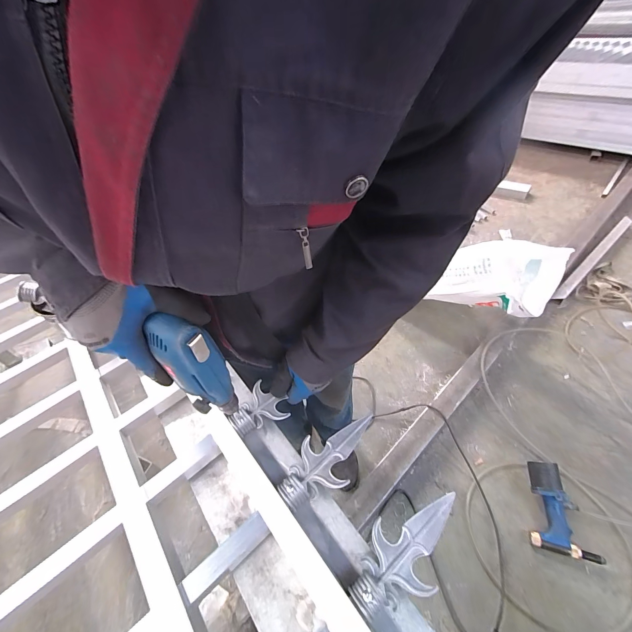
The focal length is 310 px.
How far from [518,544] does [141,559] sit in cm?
102.2

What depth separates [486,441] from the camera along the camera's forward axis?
1.078m

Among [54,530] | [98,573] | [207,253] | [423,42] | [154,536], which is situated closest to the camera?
[423,42]

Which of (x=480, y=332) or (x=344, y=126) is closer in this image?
(x=344, y=126)

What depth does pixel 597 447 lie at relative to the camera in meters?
1.005

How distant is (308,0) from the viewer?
0.133 metres

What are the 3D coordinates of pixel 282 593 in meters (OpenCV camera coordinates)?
(-0.040, 0.327, 0.362)

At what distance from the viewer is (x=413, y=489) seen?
3.303 feet

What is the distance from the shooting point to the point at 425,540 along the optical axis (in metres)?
0.364

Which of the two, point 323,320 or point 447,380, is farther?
point 447,380

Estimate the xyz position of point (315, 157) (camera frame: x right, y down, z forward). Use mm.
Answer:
(-1, -90, 174)

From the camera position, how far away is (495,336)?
1.228 m

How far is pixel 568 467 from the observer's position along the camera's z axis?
1008 millimetres

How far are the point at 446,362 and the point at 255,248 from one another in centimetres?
124.3

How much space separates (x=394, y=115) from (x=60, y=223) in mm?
196

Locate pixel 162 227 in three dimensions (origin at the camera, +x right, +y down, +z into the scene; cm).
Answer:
(-9.0, -5.2, 18.0)

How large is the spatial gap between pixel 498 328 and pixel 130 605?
5.172ft

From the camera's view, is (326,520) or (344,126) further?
(326,520)

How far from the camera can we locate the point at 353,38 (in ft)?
0.473

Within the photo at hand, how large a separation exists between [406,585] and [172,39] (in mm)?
485

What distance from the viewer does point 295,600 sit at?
1.168ft

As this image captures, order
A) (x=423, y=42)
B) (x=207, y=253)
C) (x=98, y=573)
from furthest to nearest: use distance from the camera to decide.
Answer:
(x=98, y=573) → (x=207, y=253) → (x=423, y=42)

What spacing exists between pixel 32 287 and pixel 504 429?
139.4cm
